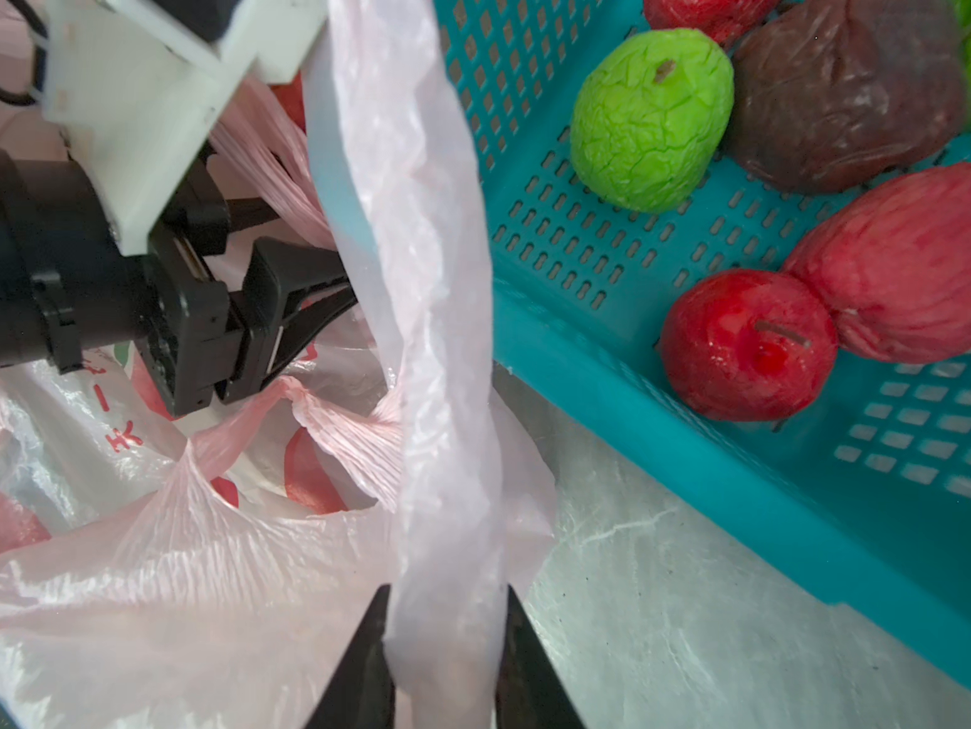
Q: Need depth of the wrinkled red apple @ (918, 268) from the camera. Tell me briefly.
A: 0.152 metres from the camera.
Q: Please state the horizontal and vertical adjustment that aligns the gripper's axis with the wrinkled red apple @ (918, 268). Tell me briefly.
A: It's 0.169 metres to the right and 0.051 metres up.
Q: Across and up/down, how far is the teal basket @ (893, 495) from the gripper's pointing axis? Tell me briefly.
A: Move 0.170 metres to the right and 0.024 metres down.
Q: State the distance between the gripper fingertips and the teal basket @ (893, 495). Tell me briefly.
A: Around 0.182 metres, I'd say.
